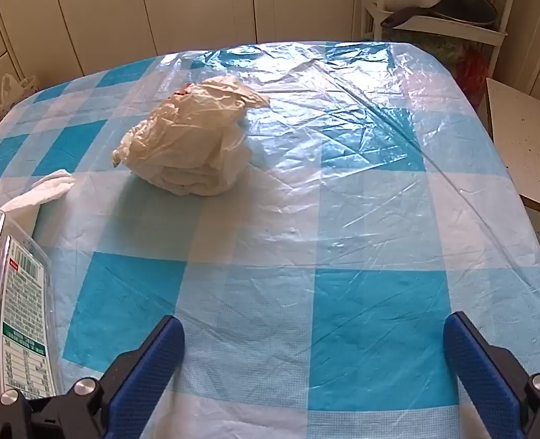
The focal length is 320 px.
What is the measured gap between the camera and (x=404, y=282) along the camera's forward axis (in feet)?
0.381

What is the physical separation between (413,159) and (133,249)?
150 millimetres

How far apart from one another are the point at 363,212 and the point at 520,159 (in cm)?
43.2

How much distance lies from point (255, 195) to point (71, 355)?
11.7 centimetres

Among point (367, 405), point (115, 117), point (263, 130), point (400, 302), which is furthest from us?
point (115, 117)

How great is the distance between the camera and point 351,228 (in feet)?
0.442

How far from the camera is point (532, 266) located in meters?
0.108

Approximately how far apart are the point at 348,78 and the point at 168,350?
0.203m

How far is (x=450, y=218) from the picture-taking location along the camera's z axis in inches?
5.12

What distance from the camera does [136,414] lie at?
73 mm

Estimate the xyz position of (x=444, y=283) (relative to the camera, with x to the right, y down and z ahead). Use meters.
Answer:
(0.070, 0.026, 0.113)

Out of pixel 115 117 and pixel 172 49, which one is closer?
pixel 115 117

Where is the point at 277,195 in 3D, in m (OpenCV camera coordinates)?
(0.004, -0.011, 0.151)

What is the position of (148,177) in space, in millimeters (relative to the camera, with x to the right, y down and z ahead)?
(-63, -21, 153)

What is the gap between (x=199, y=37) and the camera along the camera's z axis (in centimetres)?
92.3

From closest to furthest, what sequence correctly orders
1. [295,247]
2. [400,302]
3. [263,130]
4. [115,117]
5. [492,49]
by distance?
[400,302] → [295,247] → [263,130] → [115,117] → [492,49]

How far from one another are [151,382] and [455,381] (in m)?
0.105

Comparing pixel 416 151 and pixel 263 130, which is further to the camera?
pixel 263 130

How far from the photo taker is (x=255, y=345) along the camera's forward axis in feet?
0.361

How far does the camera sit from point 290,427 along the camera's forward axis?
0.090 m

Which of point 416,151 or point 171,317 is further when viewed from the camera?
point 416,151

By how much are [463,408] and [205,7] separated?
109.5cm

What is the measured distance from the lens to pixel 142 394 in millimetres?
78
